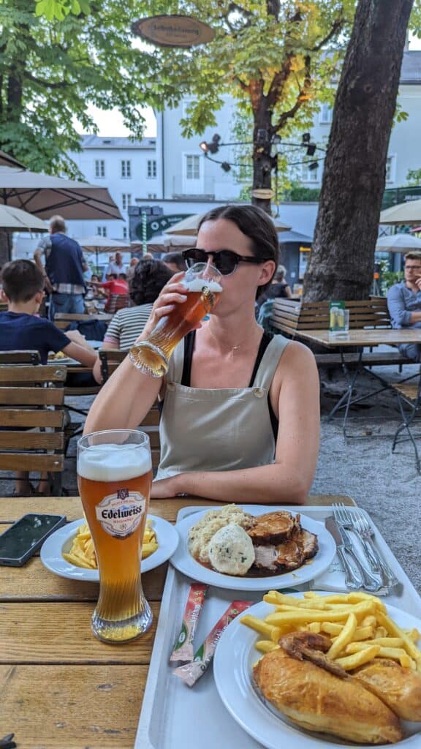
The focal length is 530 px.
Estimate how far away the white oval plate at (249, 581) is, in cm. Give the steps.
Opposite edges: (170, 557), (335, 556)
True size ≈ 32.2 cm
Size in the image = sqrt((335 - 170)^2 + (557 - 556)^2) = 165 px
Distance = focal length * true size / size in the image = 530 * 32.2 / 165 = 103.4 cm
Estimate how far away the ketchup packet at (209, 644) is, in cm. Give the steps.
Opposite edges: (249, 602), (181, 681)
True size ≈ 16.3 cm
Size in the image = sqrt((249 - 181)^2 + (681 - 602)^2) = 104 px
Distance = focal length * true size / size in the image = 530 * 16.3 / 104 = 83.1 cm
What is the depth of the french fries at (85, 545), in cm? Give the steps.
Opposite edges: (62, 551), (157, 548)
True size ≈ 19.8 cm
Size in the image = sqrt((157 - 62)^2 + (551 - 548)^2) = 95 px
Distance = focal length * true size / size in the image = 530 * 19.8 / 95 = 110.5 cm
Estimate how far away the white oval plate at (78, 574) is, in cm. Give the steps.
Opposite edges: (40, 552), (178, 545)
True size ≈ 28.9 cm
Size in the image = sqrt((178 - 40)^2 + (552 - 545)^2) = 138 px
Distance = focal length * true size / size in the image = 530 * 28.9 / 138 = 111.0 cm
